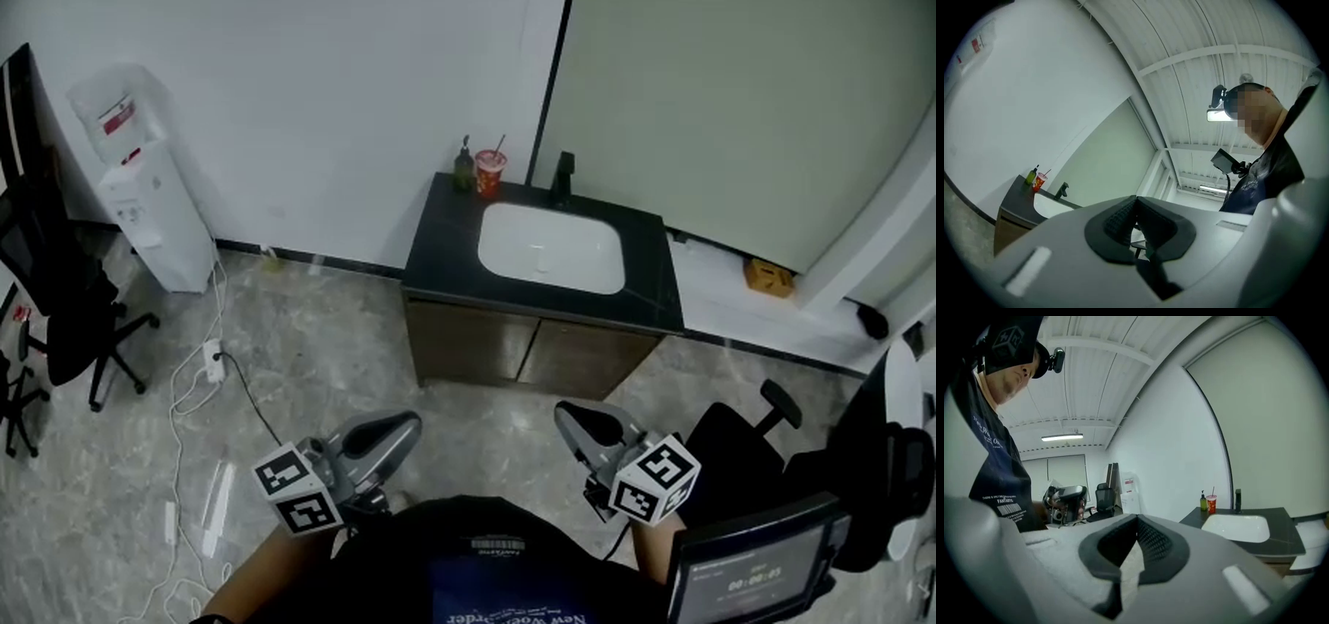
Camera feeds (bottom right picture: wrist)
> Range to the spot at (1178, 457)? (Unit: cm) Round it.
97 cm
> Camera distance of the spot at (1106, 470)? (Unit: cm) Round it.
288 cm
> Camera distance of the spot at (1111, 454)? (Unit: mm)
3242 mm
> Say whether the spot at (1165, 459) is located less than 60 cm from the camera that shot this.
No
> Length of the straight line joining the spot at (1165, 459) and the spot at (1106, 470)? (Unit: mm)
2225 mm
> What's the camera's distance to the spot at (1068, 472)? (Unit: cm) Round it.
310 cm
